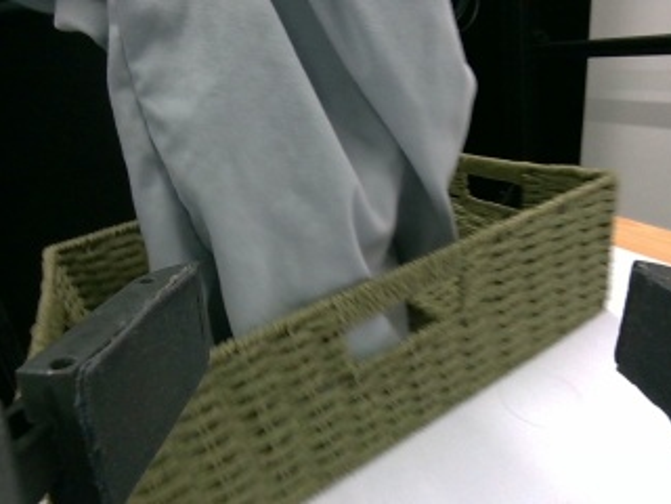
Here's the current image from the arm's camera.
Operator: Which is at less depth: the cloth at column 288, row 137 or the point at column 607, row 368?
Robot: The cloth at column 288, row 137
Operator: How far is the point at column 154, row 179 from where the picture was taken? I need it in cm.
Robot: About 22.6 cm
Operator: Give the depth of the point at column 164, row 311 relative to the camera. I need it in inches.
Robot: About 3.1 in
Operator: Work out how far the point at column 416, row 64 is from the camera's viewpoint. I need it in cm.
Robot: About 22.2 cm
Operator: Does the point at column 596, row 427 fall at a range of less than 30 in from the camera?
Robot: Yes
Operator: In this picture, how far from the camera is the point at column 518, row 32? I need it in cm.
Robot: About 124.7 cm
